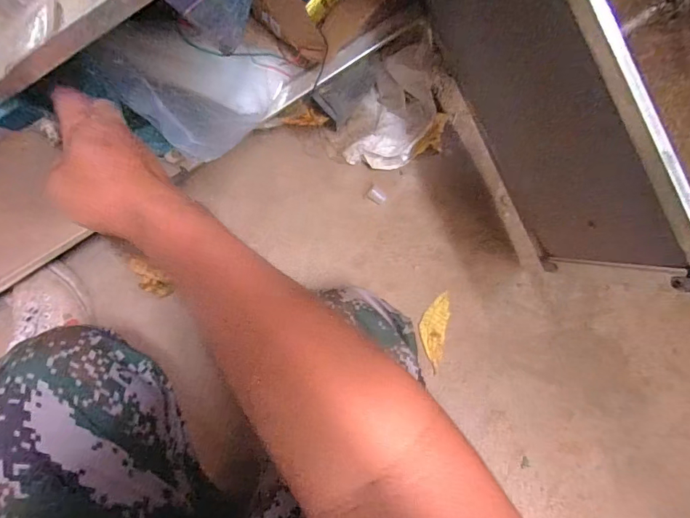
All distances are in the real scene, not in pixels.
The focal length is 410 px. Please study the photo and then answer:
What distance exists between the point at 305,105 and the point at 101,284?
0.431 metres

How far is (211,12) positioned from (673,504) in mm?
832

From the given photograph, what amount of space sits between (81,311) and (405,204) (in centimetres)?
52.9

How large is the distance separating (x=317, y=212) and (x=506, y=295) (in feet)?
1.030

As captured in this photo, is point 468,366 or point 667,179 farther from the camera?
point 468,366

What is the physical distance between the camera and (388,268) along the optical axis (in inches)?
24.75

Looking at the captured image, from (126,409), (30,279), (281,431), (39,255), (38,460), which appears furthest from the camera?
(30,279)

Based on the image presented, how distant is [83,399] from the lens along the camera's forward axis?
13.37 inches

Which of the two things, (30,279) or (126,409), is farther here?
(30,279)

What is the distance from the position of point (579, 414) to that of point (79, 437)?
2.078 feet

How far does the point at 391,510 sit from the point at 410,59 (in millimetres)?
566

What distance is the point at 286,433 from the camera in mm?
224

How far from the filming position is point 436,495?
0.579 ft

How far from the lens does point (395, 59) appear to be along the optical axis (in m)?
0.587

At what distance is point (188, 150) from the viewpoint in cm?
39.4

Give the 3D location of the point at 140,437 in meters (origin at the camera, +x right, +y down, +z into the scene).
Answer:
(-0.178, 0.156, 0.358)

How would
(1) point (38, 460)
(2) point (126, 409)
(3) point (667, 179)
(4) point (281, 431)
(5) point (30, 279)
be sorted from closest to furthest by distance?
1. (4) point (281, 431)
2. (3) point (667, 179)
3. (1) point (38, 460)
4. (2) point (126, 409)
5. (5) point (30, 279)

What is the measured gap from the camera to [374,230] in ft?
2.059

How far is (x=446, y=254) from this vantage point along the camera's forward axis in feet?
2.042

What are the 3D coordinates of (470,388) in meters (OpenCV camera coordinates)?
(0.192, 0.197, 0.624)

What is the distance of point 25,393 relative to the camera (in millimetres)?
327

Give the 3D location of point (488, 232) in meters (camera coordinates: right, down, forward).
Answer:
(0.214, -0.040, 0.612)

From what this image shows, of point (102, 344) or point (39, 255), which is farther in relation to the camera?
point (39, 255)
